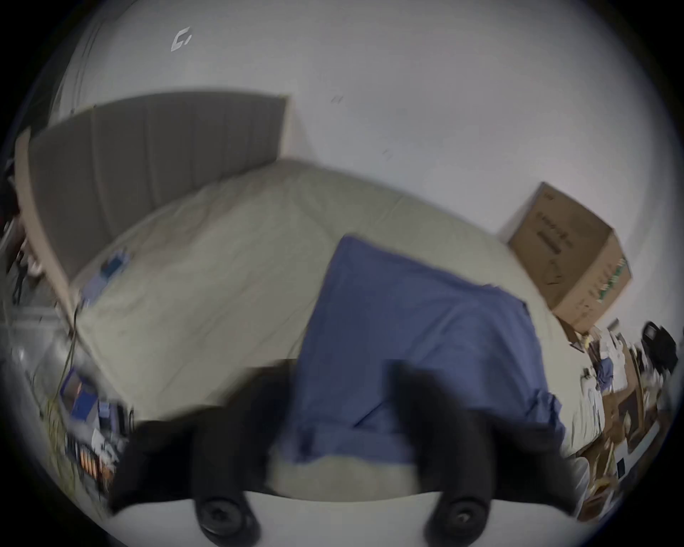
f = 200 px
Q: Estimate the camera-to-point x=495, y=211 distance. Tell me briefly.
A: The depth is 951 millimeters.
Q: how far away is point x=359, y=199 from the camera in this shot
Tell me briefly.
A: Maybe 721 millimeters.
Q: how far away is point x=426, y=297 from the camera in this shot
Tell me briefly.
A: Point x=426, y=297 sits about 401 millimeters away.
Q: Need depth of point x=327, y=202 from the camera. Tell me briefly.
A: About 630 millimeters.
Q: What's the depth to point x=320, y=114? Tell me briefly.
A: That's 842 millimeters.
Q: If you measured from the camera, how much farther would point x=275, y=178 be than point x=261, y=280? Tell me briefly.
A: 378 millimeters, approximately.
